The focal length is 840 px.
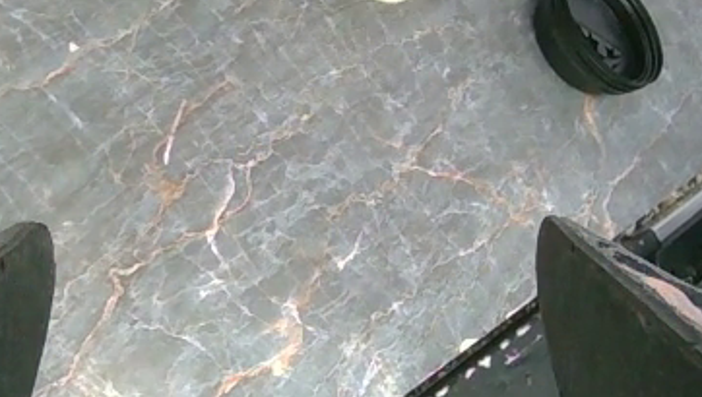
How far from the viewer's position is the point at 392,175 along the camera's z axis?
0.445m

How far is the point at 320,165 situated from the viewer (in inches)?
16.64

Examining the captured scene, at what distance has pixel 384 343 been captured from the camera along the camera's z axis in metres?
0.412

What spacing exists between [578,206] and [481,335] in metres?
0.120

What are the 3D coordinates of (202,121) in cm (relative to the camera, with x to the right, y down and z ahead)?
(-7.1, -3.7, 39.3)

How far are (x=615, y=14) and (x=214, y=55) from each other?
298mm

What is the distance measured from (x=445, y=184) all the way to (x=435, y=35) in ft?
0.310

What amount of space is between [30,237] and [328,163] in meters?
0.293

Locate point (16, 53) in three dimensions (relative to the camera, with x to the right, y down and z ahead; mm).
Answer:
(-146, -63, 352)

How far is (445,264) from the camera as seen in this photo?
44.7 centimetres

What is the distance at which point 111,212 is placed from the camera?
1.167 ft

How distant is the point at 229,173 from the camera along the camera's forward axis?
1.287 feet

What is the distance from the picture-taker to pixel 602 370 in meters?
0.120

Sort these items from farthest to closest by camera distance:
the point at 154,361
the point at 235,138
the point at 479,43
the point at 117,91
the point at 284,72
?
1. the point at 479,43
2. the point at 284,72
3. the point at 235,138
4. the point at 117,91
5. the point at 154,361

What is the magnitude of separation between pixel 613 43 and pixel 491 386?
250mm

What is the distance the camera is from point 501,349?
1.475ft

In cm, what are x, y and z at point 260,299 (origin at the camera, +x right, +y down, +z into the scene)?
(-4.1, 4.5, 38.3)

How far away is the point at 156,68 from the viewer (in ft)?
1.271

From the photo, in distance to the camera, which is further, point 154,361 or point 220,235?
point 220,235

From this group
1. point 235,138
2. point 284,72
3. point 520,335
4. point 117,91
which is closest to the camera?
point 117,91

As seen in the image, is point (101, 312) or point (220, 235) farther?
point (220, 235)

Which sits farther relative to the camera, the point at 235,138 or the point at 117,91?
the point at 235,138

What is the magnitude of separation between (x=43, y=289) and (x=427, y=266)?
313mm
